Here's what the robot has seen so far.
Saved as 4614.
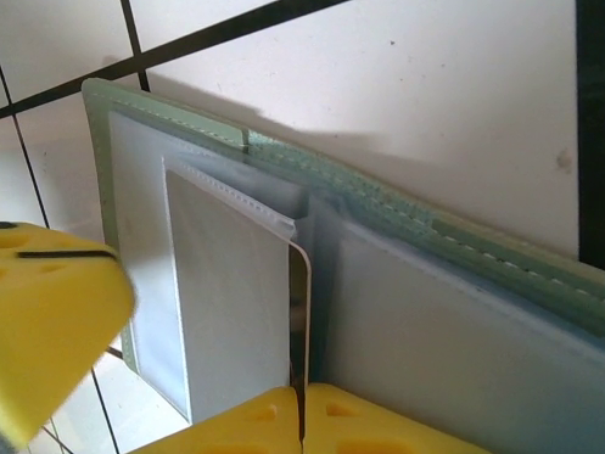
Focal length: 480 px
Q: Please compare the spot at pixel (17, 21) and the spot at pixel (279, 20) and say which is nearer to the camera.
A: The spot at pixel (279, 20)
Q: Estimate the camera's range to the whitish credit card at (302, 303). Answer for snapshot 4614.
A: 8.6 cm
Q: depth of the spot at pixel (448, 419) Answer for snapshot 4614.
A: 7.5 cm
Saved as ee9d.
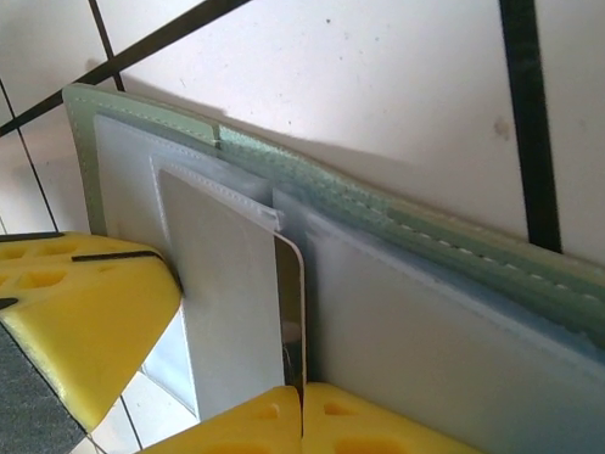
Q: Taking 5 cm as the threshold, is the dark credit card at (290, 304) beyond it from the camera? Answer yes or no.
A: Yes
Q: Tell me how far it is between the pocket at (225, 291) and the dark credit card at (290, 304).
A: 2.4 cm
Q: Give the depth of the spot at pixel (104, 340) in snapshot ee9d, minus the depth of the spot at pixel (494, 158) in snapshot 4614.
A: 4.0 cm
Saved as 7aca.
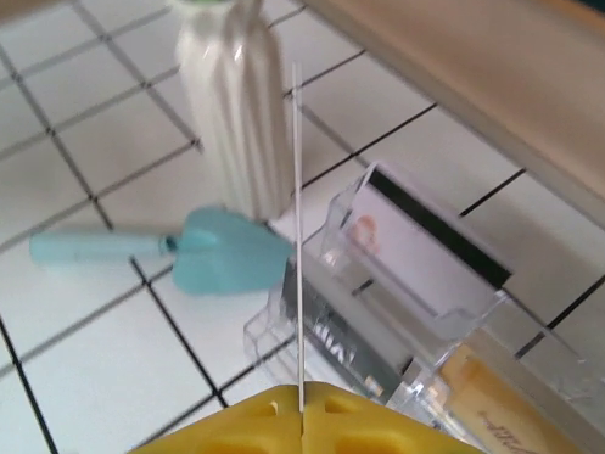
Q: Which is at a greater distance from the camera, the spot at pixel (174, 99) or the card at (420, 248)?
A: The spot at pixel (174, 99)
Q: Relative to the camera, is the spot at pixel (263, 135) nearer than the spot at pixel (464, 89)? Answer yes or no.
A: Yes
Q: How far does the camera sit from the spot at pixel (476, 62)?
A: 43.4 cm
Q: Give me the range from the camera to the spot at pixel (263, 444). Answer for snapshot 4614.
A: 6.9 cm
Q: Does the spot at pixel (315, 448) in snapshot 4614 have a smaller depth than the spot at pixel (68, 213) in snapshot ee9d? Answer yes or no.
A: Yes
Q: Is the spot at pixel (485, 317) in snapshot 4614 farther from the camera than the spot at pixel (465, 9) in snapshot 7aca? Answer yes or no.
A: No
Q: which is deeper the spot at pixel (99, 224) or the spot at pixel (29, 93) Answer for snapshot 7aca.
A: The spot at pixel (29, 93)
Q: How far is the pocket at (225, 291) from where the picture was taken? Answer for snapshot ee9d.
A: 11.1 cm
